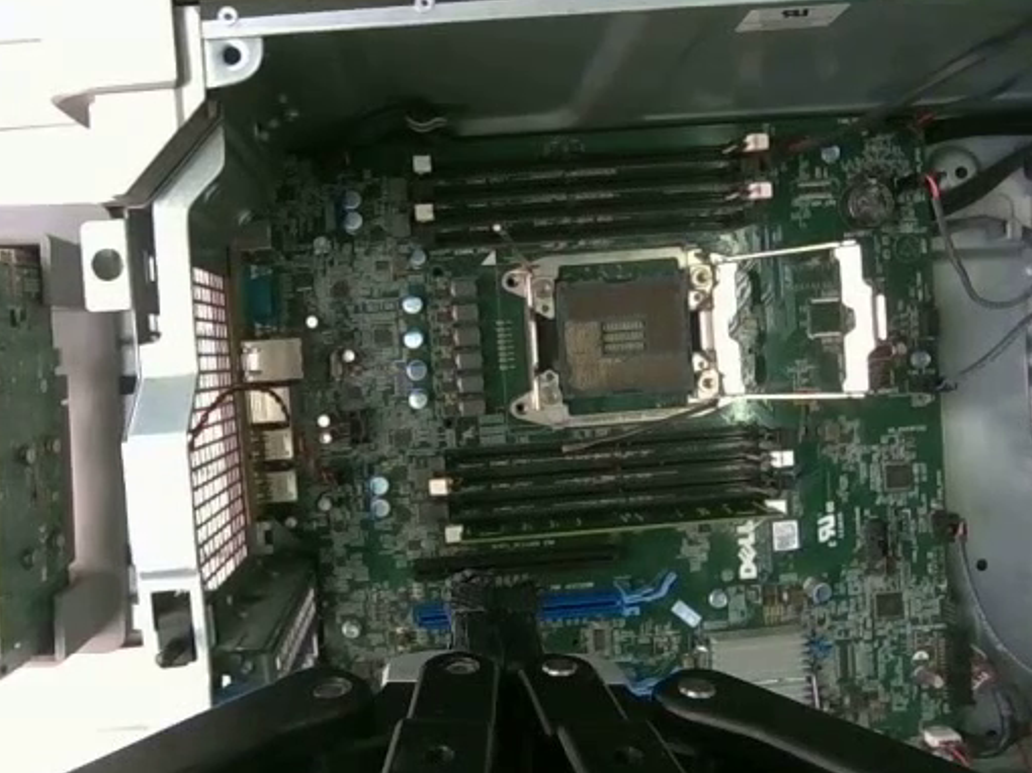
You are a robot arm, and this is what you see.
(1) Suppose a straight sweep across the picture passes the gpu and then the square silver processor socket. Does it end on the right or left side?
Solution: Right
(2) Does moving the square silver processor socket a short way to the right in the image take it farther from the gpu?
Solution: Yes
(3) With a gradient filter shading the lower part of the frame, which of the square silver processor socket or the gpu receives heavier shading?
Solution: The gpu
